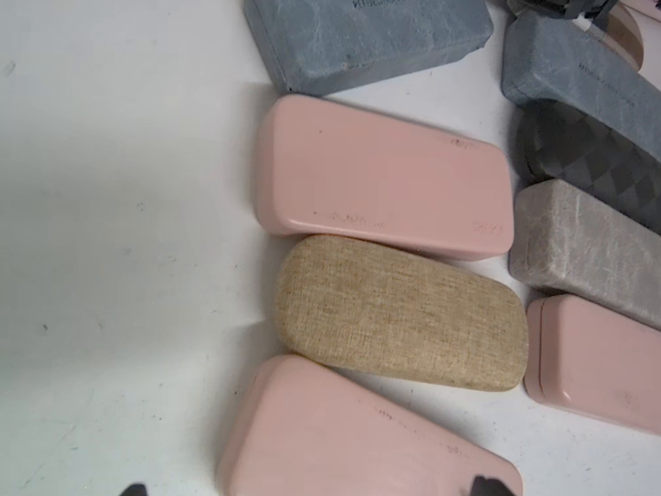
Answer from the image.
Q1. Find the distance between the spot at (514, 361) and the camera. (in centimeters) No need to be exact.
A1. The camera is 25 centimeters from the spot at (514, 361).

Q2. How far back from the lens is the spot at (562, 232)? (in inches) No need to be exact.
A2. It's about 12 inches away.

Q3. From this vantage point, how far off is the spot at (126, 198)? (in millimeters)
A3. Approximately 210 millimeters.

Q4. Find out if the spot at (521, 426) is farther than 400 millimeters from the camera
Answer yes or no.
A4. no

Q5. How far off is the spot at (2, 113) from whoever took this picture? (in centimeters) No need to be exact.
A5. Around 19 centimeters.

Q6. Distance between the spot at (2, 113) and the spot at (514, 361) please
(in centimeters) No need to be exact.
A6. Around 28 centimeters, point to point.

